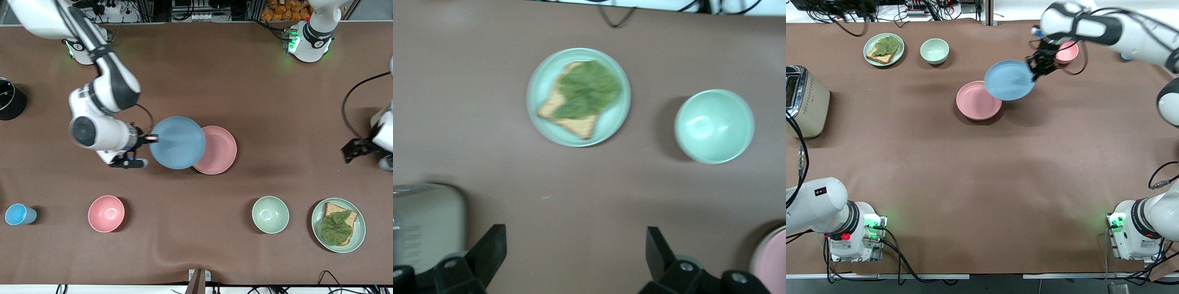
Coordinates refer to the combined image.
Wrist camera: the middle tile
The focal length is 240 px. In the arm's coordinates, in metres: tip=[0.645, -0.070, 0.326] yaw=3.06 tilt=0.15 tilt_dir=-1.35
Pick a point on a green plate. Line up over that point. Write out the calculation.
Green plate: at (539, 92)
Where the gripper would land: (593, 187)
Gap right in the picture ~ -0.108 m
Gap up in the picture ~ 0.199 m
Picture right, in the arm's axes = (cos(yaw), sin(yaw)) = (cos(3.06), sin(3.06)) = (-0.997, 0.082)
Picture up, in the arm's axes = (-sin(yaw), cos(yaw)) = (-0.082, -0.997)
Move = gap right * picture right + gap up * picture up = -0.108 * (-0.997, 0.082) + 0.199 * (-0.082, -0.997) = (0.091, -0.207) m
New position = tip + move = (0.645, -0.070) + (0.091, -0.207) = (0.736, -0.277) m
Length of the move = sqrt(0.091**2 + (-0.207)**2) = 0.226 m
Already lined up (within 0.02 m)? 0.226 >= 0.02, so no
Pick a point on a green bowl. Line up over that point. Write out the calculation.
Green bowl: at (714, 125)
Where the gripper would land: (593, 187)
Gap right in the picture ~ 0.244 m
Gap up in the picture ~ 0.122 m
Picture right, in the arm's axes = (cos(yaw), sin(yaw)) = (cos(3.06), sin(3.06)) = (-0.997, 0.082)
Picture up, in the arm's axes = (-sin(yaw), cos(yaw)) = (-0.082, -0.997)
Move = gap right * picture right + gap up * picture up = 0.244 * (-0.997, 0.082) + 0.122 * (-0.082, -0.997) = (-0.253, -0.102) m
New position = tip + move = (0.645, -0.070) + (-0.253, -0.102) = (0.392, -0.172) m
Length of the move = sqrt((-0.253)**2 + (-0.102)**2) = 0.273 m
Already lined up (within 0.02 m)? 0.273 >= 0.02, so no
